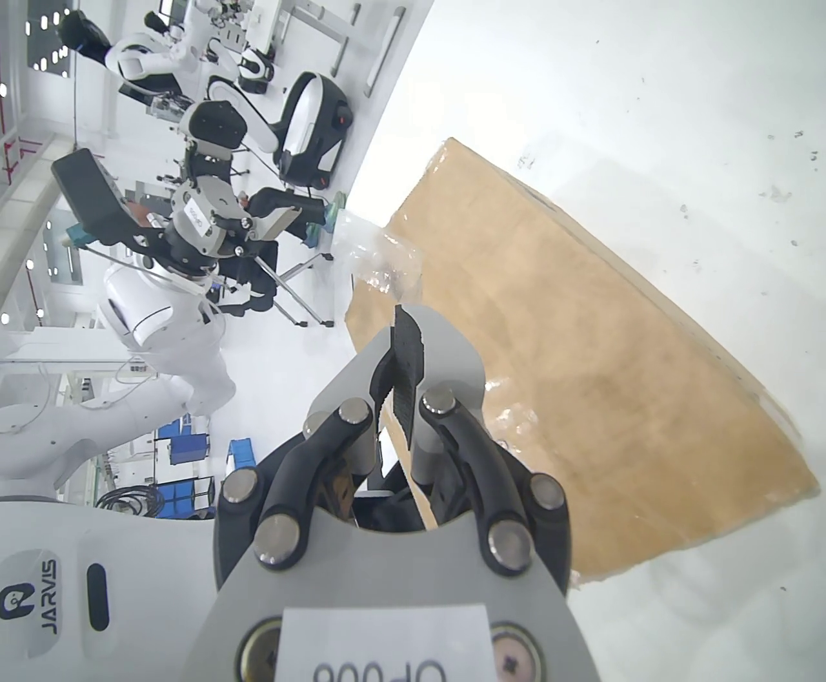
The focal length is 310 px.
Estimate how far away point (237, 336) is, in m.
4.37
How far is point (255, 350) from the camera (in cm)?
365.5
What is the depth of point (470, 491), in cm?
6.8
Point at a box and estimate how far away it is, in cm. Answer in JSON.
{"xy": [581, 400], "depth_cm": 16.7}
